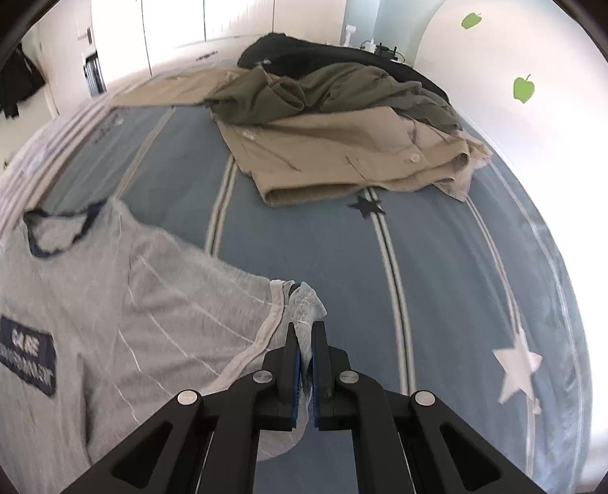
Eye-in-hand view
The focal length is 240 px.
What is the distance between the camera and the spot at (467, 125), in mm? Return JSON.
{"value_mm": 523}
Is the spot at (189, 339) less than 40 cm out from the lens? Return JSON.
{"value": true}
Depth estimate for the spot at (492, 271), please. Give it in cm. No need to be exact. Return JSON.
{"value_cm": 24}
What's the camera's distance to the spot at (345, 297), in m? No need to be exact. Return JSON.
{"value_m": 0.21}
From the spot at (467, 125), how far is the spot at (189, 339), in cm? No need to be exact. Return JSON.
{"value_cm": 79}
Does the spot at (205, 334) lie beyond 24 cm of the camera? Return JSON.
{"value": false}
